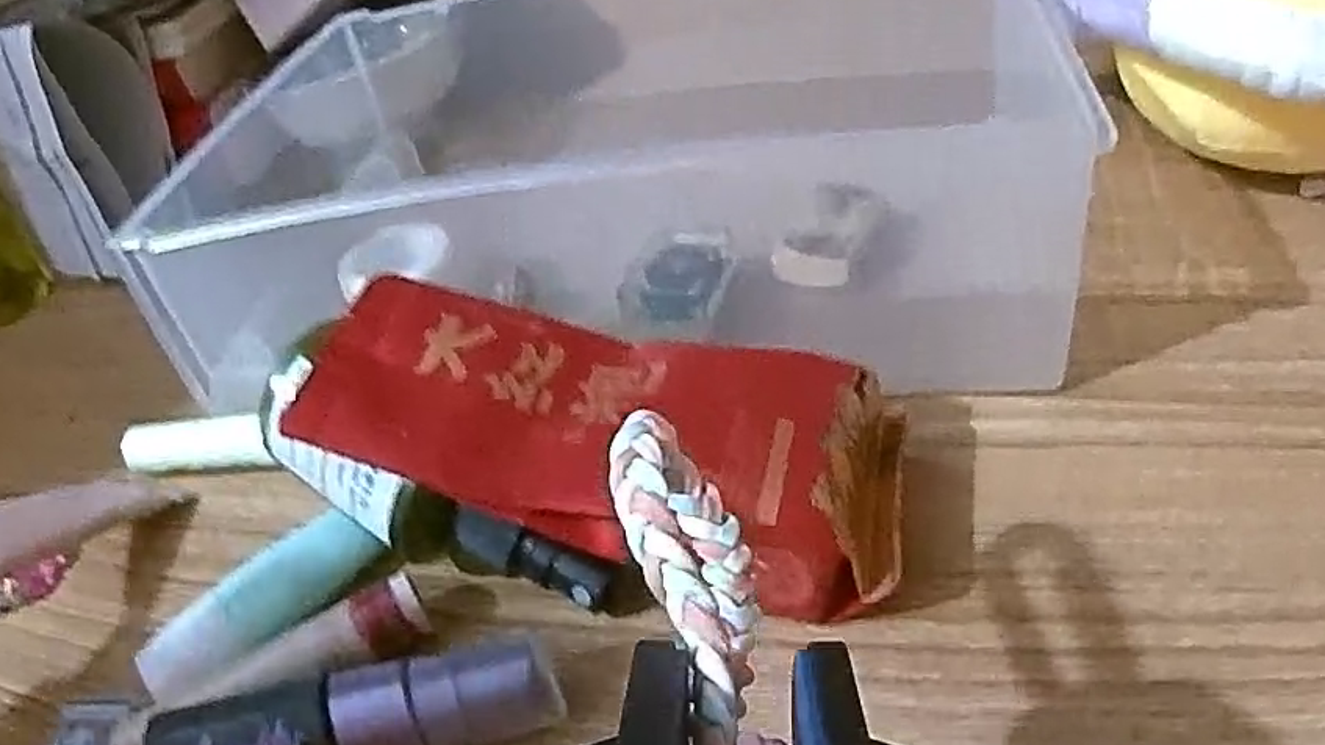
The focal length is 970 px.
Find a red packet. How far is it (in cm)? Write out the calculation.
Pixel: (488, 404)
Opposite edges: (331, 327), (898, 518)
Span in the image = sqrt((898 - 331)**2 + (518 - 327)**2) = 598 px
Actual span ~ 13.5 cm
Depth = focal length * actual span / span in the image = 970 * 13.5 / 598 = 21.9 cm
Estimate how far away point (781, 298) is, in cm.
22.5
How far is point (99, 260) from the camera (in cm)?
37.3
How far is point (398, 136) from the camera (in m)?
0.370
